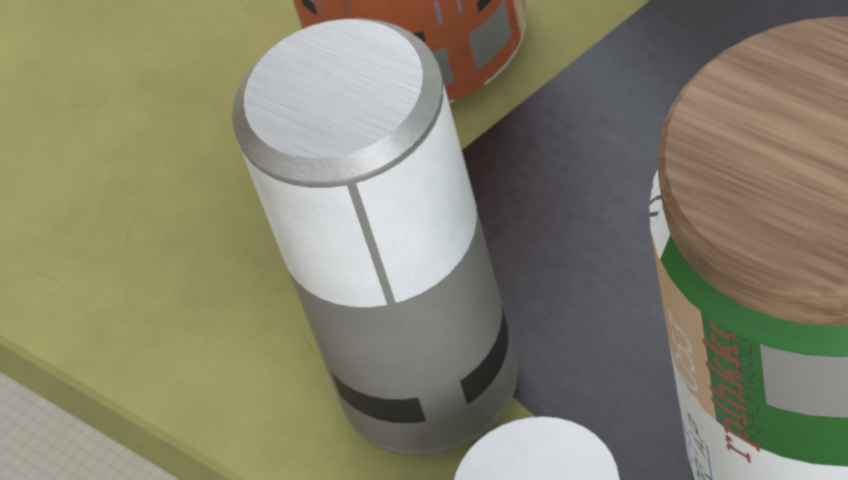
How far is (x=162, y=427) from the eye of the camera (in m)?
0.644

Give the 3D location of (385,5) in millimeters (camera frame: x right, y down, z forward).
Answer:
(-12, -71, 655)

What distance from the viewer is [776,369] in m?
0.477

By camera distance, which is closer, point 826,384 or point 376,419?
point 826,384

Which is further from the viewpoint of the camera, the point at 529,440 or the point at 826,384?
the point at 529,440

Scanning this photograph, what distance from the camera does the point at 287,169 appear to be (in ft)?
1.707

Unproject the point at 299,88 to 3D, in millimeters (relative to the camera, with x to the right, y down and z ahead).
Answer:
(-31, -37, 532)

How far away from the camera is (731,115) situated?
487 millimetres

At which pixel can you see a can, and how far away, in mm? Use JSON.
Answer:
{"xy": [379, 231], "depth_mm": 534}

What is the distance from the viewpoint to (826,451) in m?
0.498

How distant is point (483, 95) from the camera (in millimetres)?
701

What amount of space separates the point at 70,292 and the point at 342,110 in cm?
18.8

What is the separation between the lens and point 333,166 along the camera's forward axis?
517mm

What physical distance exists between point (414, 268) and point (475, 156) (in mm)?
141

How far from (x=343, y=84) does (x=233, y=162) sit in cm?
17.8

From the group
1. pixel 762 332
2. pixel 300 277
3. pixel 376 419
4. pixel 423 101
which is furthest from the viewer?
pixel 376 419

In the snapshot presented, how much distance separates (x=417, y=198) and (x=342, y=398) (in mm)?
99

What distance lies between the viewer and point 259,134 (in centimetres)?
52.5
